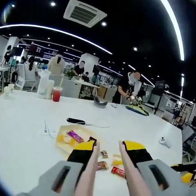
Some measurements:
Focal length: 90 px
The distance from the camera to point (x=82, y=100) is 102.6 centimeters.
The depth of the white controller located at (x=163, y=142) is 47.0 centimeters.
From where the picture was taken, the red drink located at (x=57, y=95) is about 70.5 centimeters away.
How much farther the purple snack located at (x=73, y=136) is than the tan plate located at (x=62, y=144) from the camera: 6.3 centimeters.
